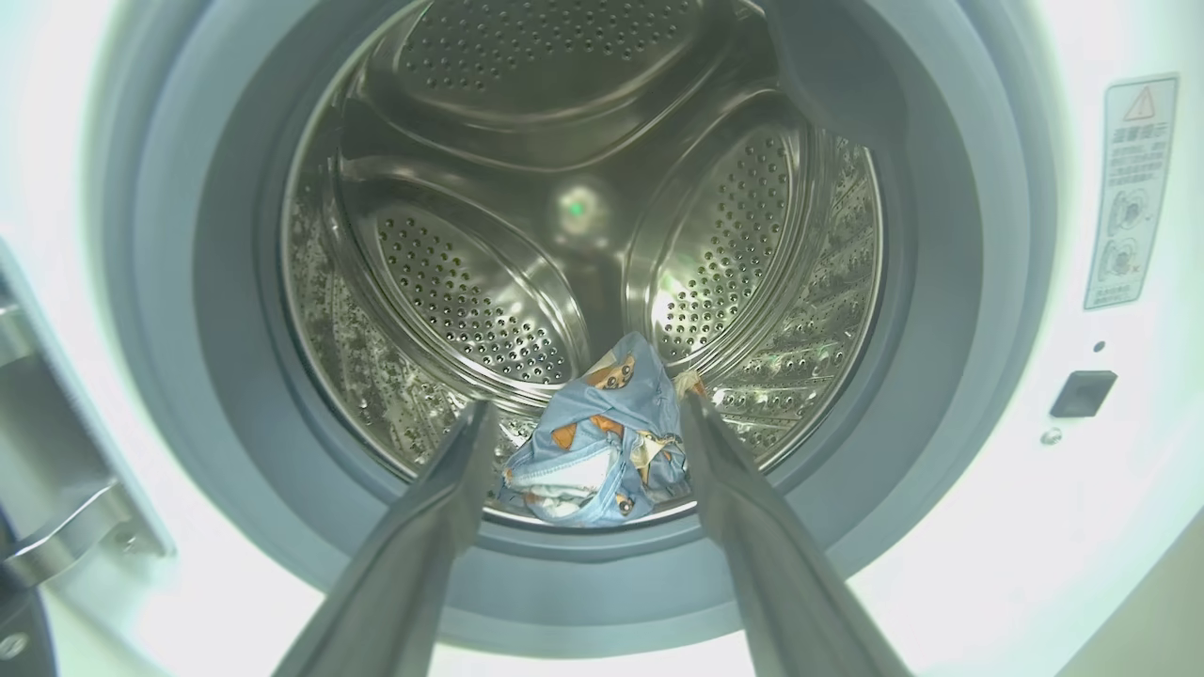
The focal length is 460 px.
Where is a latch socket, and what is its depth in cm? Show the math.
Pixel: (1082, 394)
Edges: (1069, 418), (1096, 370)
Apparent span = sqrt((1096 - 1069)^2 + (418 - 370)^2) = 55 px
Real span ≈ 2.3 cm
Depth = focal length * real span / apparent span = 460 * 2.3 / 55 = 19.2 cm
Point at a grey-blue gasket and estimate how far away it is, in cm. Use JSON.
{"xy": [189, 376], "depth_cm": 14.8}
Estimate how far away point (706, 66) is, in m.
0.375
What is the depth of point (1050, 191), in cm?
14.6
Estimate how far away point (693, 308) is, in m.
0.509
